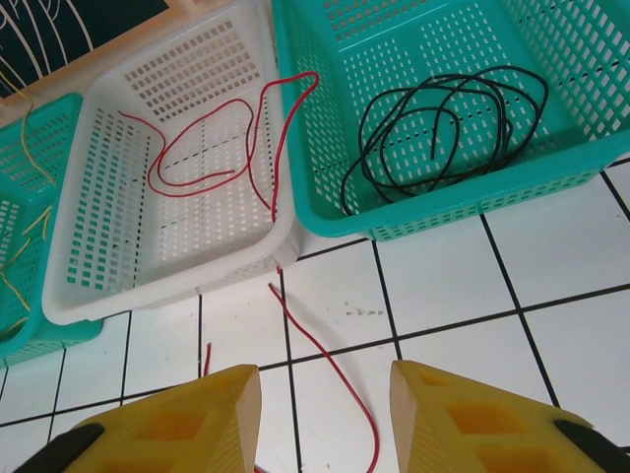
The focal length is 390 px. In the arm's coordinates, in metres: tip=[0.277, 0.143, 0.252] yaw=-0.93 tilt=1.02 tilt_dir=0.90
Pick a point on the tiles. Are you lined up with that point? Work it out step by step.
Tiles: pixel (551, 256)
Spot straight below the gripper: (447, 430)
Gap right in the picture ≈ 0.102 m
Gap up in the picture ≈ 0.121 m
Picture right, in the arm's axes = (cos(yaw), sin(yaw)) = (cos(-0.93), sin(-0.93)) = (0.598, -0.802)
Picture up, in the arm's axes = (-sin(yaw), cos(yaw)) = (0.802, 0.598)
Move = gap right × picture right + gap up × picture up = 0.102 × (0.598, -0.802) + 0.121 × (0.802, 0.598) = (0.158, -0.009) m
New position = tip + move = (0.277, 0.143) + (0.158, -0.009) = (0.435, 0.134) m
Length of the move = √(0.158² + (-0.009)²) = 0.158 m
Lined up (within 0.02 m)? 0.158 ≥ 0.02, so no
